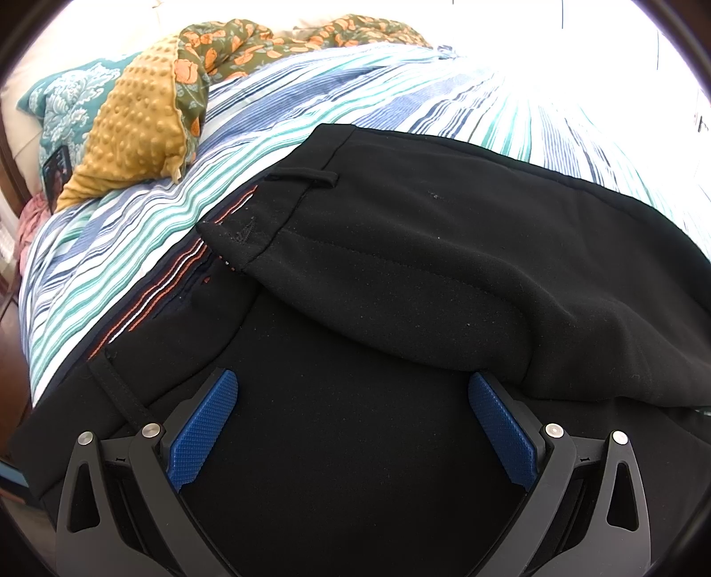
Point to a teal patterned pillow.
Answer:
(62,102)

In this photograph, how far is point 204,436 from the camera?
0.073m

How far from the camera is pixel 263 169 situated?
7.13 inches

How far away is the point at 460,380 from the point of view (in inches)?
3.96

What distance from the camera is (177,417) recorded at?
0.224ft

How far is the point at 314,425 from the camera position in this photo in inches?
3.59

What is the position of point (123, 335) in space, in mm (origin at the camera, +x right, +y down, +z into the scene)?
(-114, 20, 99)

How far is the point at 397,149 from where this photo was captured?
0.183 m

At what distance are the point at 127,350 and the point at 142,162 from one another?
0.238 m

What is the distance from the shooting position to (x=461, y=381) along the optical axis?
0.100 metres

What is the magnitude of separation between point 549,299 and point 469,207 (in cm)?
7.0

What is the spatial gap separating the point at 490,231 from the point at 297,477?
0.455 feet

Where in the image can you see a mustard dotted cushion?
(133, 133)

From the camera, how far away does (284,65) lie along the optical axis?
32.0 cm

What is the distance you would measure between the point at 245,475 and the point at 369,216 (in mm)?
124

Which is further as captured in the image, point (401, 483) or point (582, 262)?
point (582, 262)

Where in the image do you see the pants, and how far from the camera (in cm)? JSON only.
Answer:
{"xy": [445, 266], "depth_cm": 10.8}

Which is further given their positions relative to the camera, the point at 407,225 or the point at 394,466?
the point at 407,225

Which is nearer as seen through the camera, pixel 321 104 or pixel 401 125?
pixel 401 125

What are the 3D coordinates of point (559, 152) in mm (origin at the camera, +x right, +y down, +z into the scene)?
(214, -149, 204)
